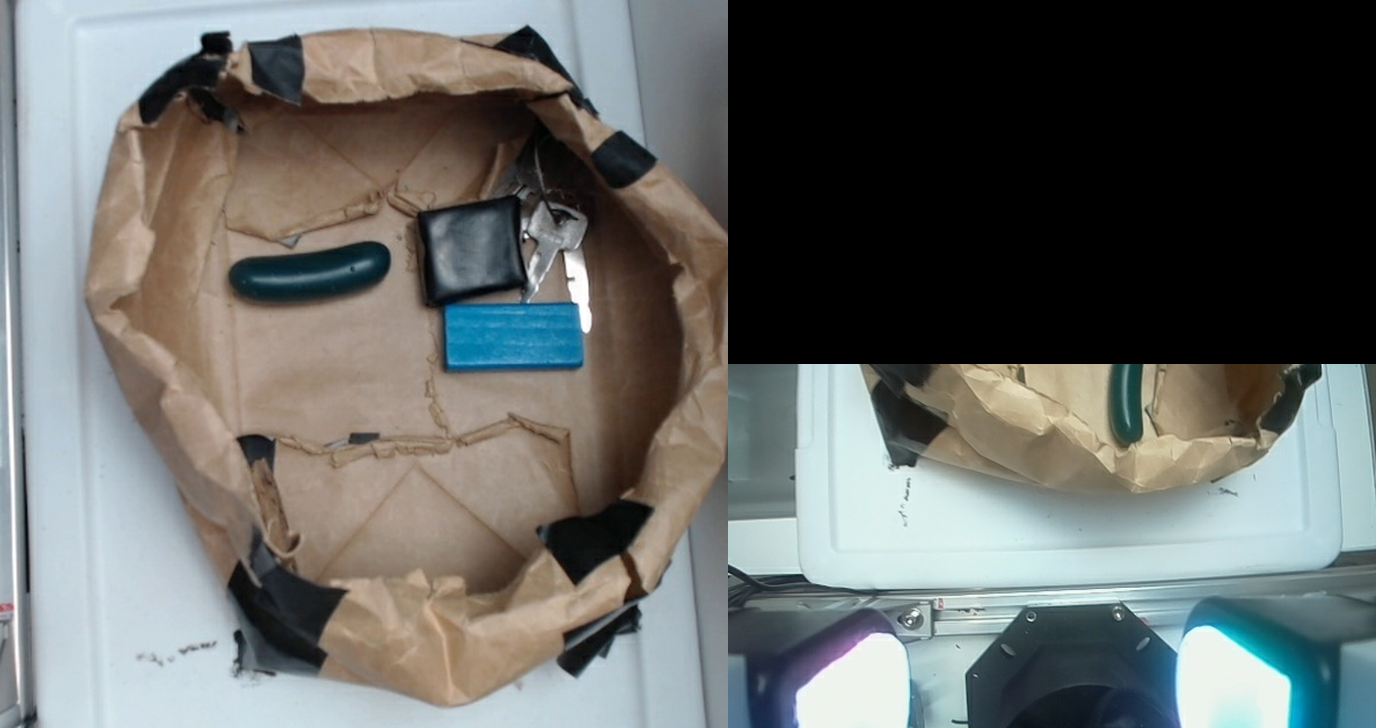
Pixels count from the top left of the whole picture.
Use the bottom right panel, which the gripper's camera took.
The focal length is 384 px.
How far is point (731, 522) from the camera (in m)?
0.308
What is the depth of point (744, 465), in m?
0.311
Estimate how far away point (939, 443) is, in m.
0.245
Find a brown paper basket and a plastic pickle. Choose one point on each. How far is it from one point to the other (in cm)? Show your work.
Brown paper basket: at (1025, 425), depth ≈ 18.9 cm
Plastic pickle: at (1128, 393), depth ≈ 27.4 cm
Difference in the image plane ≈ 8.3 cm
Depth difference = 27.4 − 18.9 = 8.5 cm
Distance = √(difference in the image plane² + depth difference²) = √(8.3² + 8.5²) = 11.9 cm
